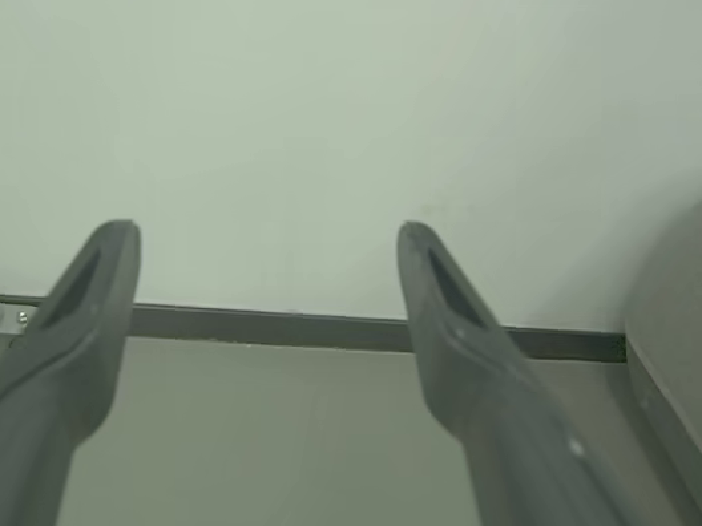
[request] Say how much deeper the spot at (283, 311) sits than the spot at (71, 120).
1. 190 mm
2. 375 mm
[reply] 1.
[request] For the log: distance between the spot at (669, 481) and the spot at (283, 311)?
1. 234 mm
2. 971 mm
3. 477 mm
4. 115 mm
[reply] 3.
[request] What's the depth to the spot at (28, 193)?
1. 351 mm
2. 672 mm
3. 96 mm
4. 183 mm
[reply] 2.
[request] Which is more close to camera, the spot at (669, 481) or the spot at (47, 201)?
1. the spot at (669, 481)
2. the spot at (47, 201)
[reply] 2.
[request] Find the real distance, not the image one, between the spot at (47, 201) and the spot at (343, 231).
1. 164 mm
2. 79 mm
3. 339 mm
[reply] 3.
